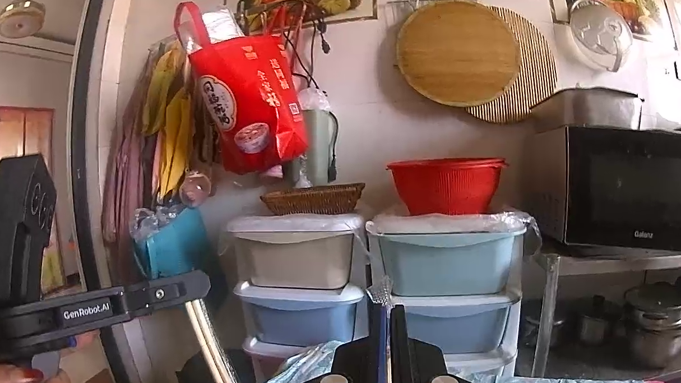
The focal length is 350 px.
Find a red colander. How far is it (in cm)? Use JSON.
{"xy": [446, 187], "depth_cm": 72.3}
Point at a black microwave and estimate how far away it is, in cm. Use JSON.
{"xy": [626, 193], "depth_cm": 59.5}
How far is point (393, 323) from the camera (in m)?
0.11
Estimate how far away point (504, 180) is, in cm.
100.5
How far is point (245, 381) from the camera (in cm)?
103.9
